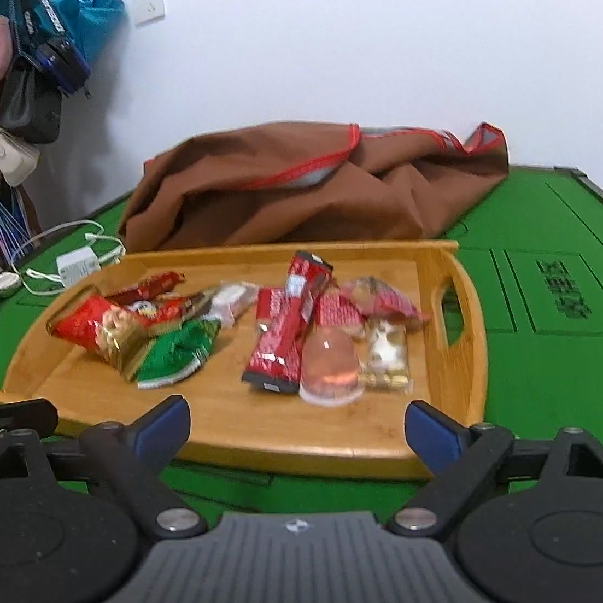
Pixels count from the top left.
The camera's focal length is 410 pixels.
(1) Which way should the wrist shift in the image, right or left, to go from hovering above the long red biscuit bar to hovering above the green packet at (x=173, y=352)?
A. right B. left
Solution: B.
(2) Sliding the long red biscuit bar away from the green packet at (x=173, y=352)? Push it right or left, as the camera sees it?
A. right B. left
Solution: A.
